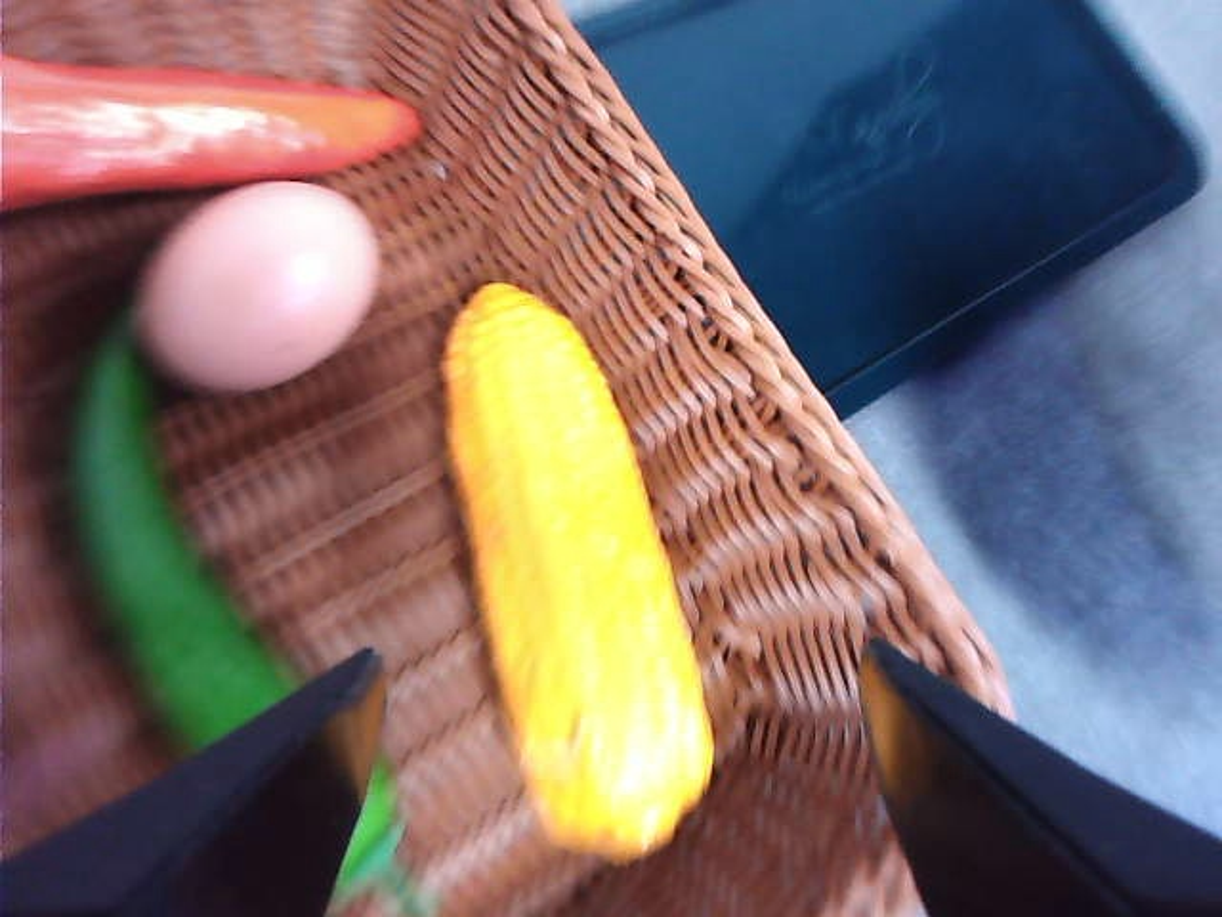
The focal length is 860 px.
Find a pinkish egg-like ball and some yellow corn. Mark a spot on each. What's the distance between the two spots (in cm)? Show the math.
Pinkish egg-like ball: at (260, 283), depth ≈ 21.0 cm
Yellow corn: at (573, 631), depth ≈ 19.4 cm
Gap across the image ≈ 11.1 cm
Depth gap = 21.0 - 19.4 = 1.6 cm
Total distance = √(gap across the image² + depth gap²) = √(11.1² + 1.6²) = 11.2 cm
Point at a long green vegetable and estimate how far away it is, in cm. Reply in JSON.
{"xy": [161, 595], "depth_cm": 19.2}
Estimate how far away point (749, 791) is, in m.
0.227
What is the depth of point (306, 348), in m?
0.222
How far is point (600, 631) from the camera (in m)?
0.194
